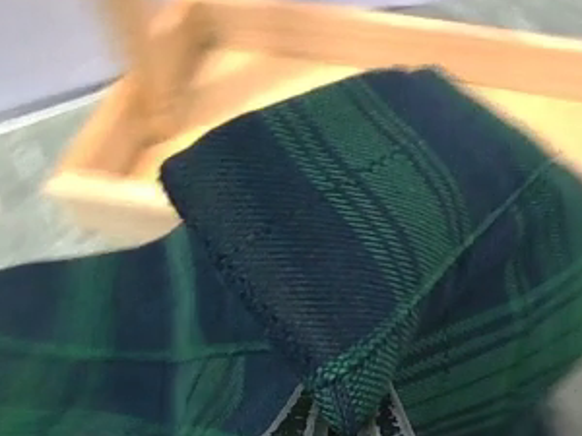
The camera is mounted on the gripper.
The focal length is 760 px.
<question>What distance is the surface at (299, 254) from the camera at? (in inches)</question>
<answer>The camera is 4.7 inches from the surface at (299, 254).</answer>
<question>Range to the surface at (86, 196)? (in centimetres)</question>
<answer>About 55.3 centimetres from the camera.</answer>
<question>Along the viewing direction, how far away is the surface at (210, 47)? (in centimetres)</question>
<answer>That's 70.3 centimetres.</answer>
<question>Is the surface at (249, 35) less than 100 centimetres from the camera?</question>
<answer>yes</answer>
